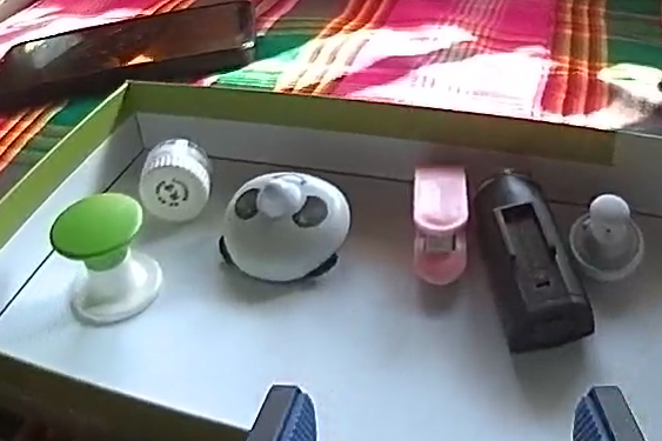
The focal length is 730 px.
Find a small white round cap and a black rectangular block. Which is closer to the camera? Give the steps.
Small white round cap: pixel (175, 173), depth ≈ 25.4 cm
Black rectangular block: pixel (529, 269), depth ≈ 21.8 cm
Depths: 21.8 < 25.4
Answer: black rectangular block
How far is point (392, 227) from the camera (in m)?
0.26
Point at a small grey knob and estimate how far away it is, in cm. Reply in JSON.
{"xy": [608, 233], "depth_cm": 22.9}
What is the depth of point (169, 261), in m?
0.25
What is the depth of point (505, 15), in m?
0.42
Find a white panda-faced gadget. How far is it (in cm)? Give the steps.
Position in the image: (283, 227)
Opposite edges: (273, 285), (297, 171)
Apparent size = sqrt((297 - 273)^2 + (285 - 171)^2) = 116 px
Actual size ≈ 4.0 cm
Depth = focal length * actual size / apparent size = 730 * 4.0 / 116 = 25.2 cm
